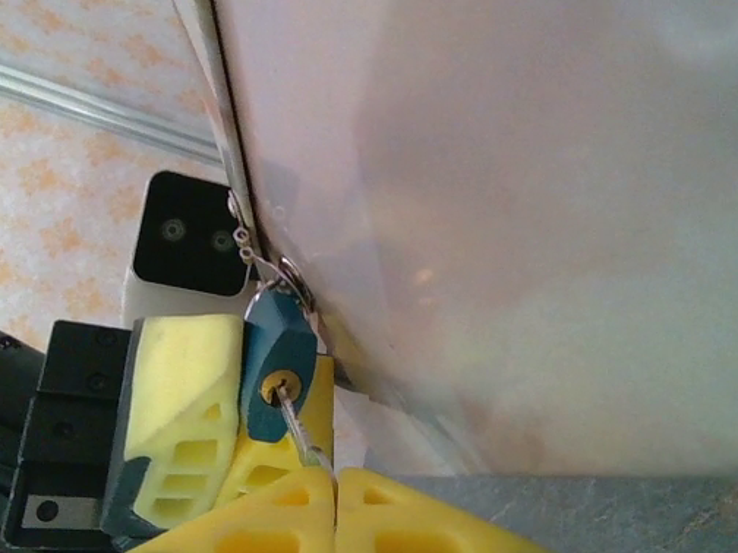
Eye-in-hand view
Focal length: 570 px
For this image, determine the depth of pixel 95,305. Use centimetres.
about 73.2 cm
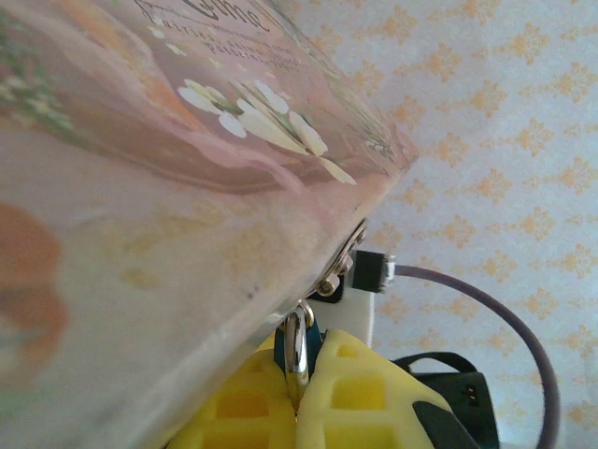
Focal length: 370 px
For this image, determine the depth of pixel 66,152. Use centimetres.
about 6.3 cm
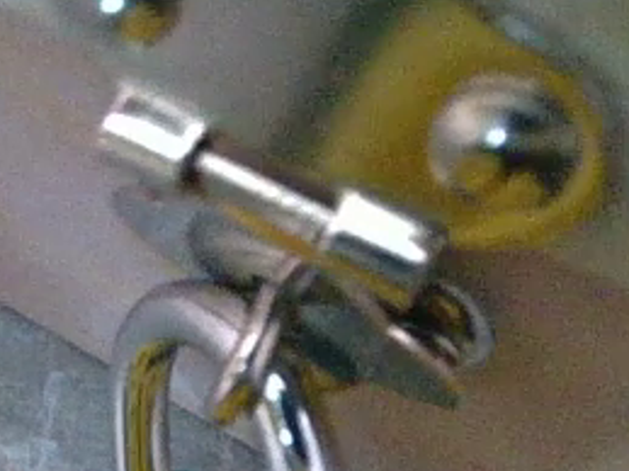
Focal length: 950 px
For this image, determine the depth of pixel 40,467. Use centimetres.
about 10.3 cm
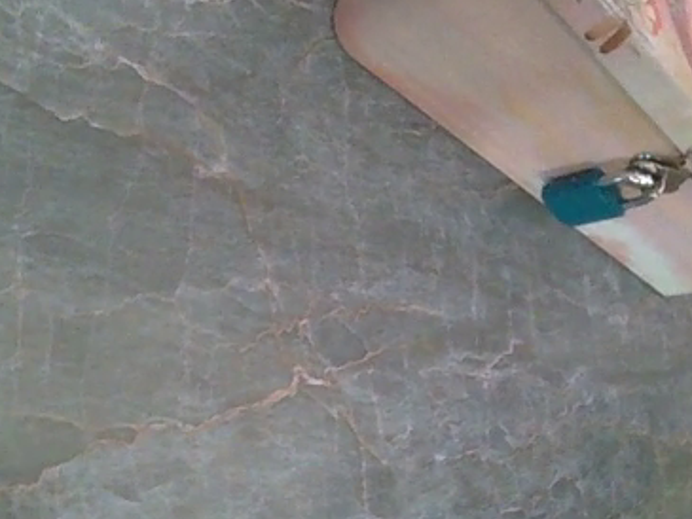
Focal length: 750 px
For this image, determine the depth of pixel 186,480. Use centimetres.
about 19.8 cm
